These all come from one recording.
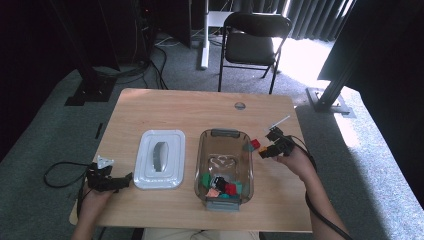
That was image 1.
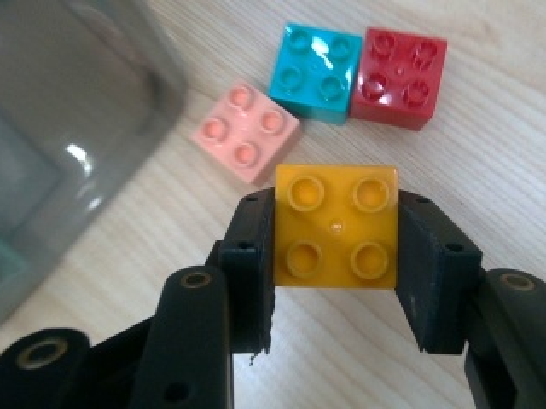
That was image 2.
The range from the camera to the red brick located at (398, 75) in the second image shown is 14.0 cm.
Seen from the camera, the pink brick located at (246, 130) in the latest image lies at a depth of 14.6 cm.
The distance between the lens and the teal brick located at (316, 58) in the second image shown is 14.5 cm.
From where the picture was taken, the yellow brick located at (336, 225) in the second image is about 10.5 cm away.
